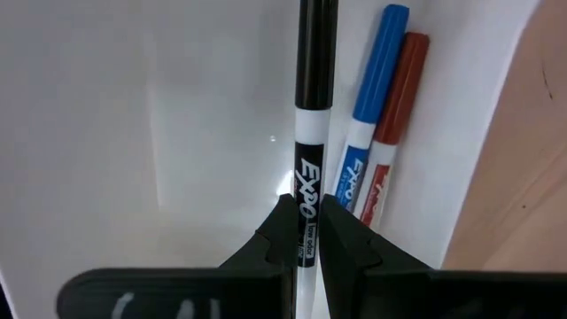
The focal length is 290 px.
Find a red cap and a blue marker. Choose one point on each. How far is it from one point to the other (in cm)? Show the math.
Red cap: pixel (404, 85), depth ≈ 11.9 cm
Blue marker: pixel (370, 101), depth ≈ 12.0 cm
Offset in the image plane ≈ 1.5 cm
Depth offset = 12.0 - 11.9 = 0.1 cm
Total distance = √(offset in the image plane² + depth offset²) = √(1.5² + 0.1²) = 1.5 cm
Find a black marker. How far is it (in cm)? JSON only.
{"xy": [317, 13], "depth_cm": 7.5}
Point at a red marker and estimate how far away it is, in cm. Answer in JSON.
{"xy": [396, 114], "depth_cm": 12.3}
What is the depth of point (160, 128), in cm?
13.9
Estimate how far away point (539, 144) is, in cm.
13.4
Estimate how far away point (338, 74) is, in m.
0.125
